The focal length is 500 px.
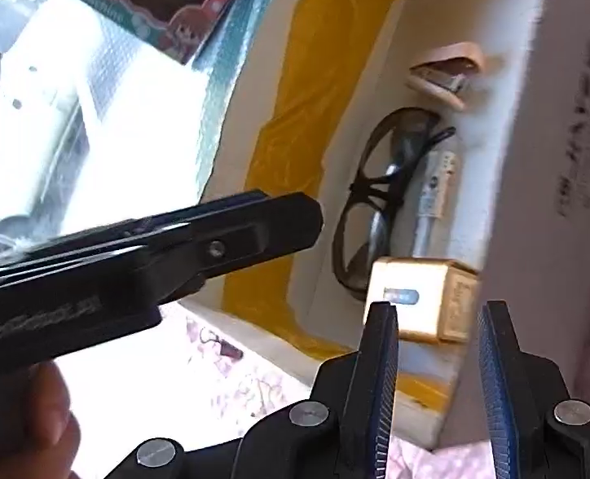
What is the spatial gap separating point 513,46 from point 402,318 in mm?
209

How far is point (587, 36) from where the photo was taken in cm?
18.5

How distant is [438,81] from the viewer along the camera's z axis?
336 mm

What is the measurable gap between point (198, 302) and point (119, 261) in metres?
0.229

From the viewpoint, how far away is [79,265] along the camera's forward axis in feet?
0.379

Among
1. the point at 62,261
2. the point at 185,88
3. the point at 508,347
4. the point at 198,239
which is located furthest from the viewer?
the point at 185,88

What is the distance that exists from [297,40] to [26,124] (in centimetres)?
428.6

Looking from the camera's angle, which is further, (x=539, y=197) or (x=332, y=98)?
(x=332, y=98)

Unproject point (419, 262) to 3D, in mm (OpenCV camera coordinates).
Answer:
(68, 13, 273)

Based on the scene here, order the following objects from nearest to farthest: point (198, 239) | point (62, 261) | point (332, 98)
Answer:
1. point (62, 261)
2. point (198, 239)
3. point (332, 98)

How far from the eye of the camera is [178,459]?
7.8 cm

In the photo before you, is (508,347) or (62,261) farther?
(62,261)

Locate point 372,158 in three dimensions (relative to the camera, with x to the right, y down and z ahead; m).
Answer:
(0.057, -0.060, 0.367)

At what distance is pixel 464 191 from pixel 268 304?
0.548 ft

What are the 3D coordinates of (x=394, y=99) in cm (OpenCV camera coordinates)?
(7.8, -11.2, 38.8)

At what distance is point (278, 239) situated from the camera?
6.57 inches

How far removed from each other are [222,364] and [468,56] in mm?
355

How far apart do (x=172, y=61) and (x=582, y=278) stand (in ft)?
2.720

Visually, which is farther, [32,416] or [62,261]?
[32,416]

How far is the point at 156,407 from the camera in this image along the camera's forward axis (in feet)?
1.872

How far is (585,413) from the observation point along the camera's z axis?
2.84 inches

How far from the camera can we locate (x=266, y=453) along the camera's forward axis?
0.251 feet

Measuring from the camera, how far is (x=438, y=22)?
0.375 metres
